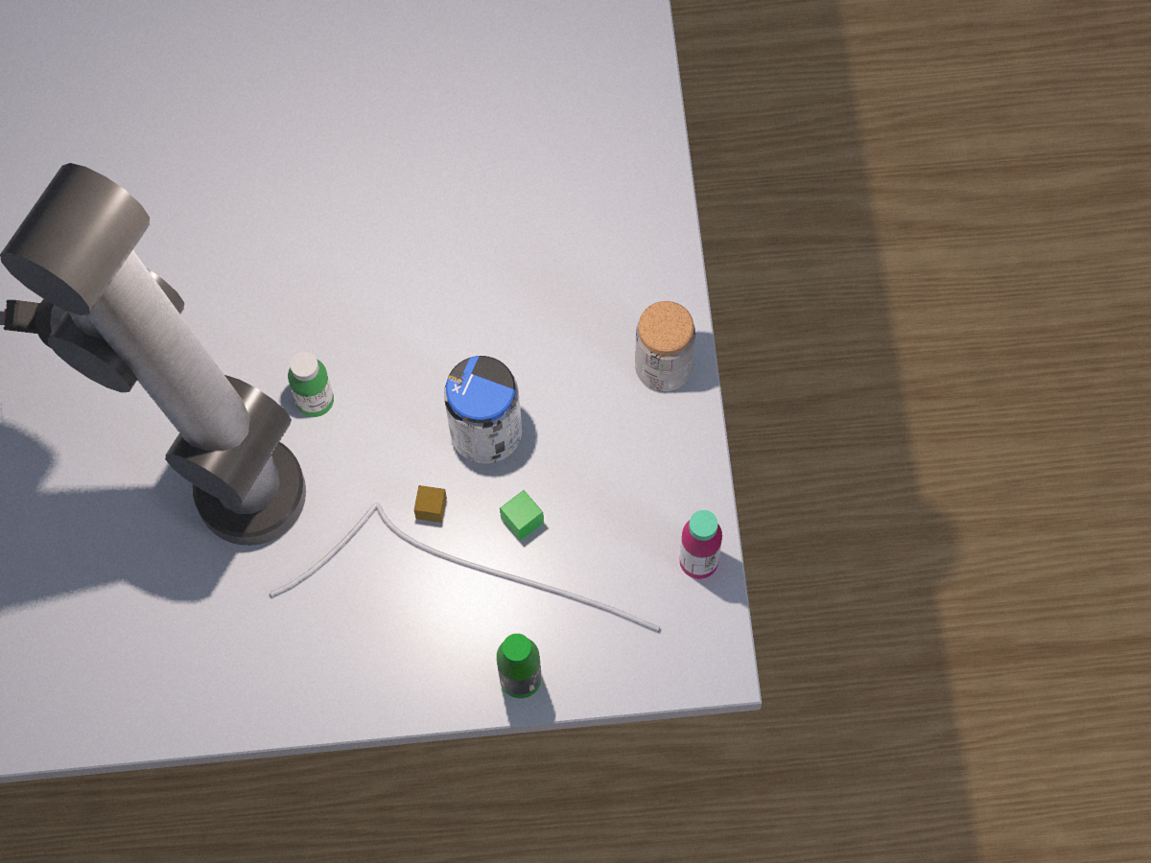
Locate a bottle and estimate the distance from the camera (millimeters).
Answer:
(700,545), 2397 millimeters

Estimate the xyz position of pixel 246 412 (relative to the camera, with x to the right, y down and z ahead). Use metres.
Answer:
(-0.341, -0.019, 2.329)

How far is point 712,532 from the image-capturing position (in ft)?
7.799

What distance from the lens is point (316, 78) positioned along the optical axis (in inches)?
107.52

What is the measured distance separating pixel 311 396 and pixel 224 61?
1.610 feet

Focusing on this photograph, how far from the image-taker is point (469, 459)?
8.320ft

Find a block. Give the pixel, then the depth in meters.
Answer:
(522, 515), 2.482 meters

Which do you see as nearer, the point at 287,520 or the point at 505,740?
the point at 287,520

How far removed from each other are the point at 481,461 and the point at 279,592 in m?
0.268

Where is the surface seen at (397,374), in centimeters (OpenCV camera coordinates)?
(-20.5, -6.6, 258.4)

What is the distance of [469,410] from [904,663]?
112.1 centimetres

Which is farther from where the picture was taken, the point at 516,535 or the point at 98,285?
the point at 516,535

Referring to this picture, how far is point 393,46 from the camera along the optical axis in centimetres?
274.6

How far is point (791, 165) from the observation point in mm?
3608

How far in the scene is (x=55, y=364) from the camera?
2.593 m

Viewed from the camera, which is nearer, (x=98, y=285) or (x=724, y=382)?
(x=98, y=285)

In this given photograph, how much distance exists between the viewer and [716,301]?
352.0 centimetres

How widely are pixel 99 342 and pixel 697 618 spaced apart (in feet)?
2.392

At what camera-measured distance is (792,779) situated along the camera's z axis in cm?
323.7
